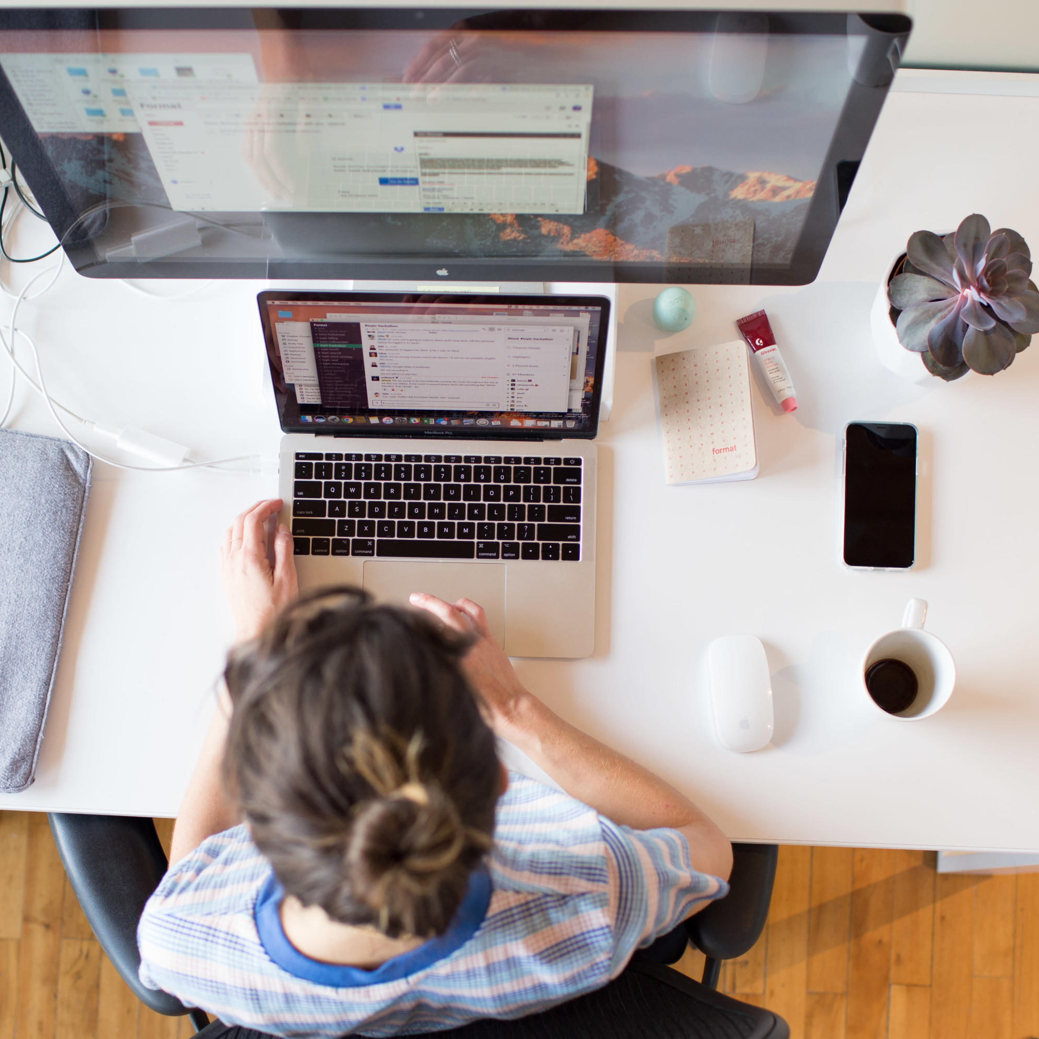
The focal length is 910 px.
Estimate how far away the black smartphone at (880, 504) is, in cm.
98.7
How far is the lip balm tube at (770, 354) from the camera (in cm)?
100.9
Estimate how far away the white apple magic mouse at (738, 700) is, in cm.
94.2
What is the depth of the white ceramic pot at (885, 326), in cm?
100.0
